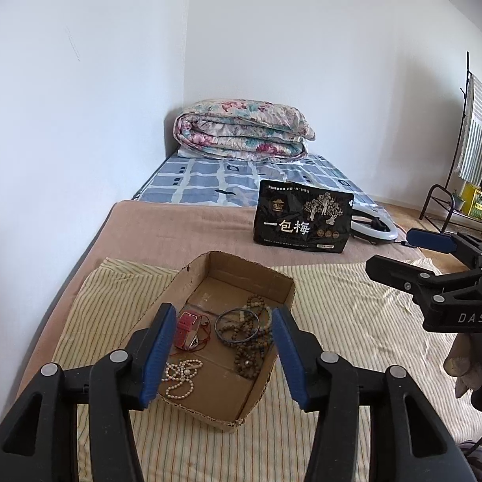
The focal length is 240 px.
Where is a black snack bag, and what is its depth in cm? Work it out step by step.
Location: (302, 223)
Edge pixels: (299, 249), (307, 185)
Span in pixels = √((307 - 299)² + (249 - 185)²) = 64 px
Actual span ≈ 15.2 cm
Depth = focal length × actual span / span in pixels = 240 × 15.2 / 64 = 57.0 cm
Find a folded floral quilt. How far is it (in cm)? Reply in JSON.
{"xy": [241, 130], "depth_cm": 114.4}
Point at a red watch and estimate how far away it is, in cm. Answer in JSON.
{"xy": [187, 324], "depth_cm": 30.4}
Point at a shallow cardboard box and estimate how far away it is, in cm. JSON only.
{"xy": [282, 286], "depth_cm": 39.9}
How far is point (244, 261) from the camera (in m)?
0.416
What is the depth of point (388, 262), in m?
0.137
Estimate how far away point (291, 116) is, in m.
1.071
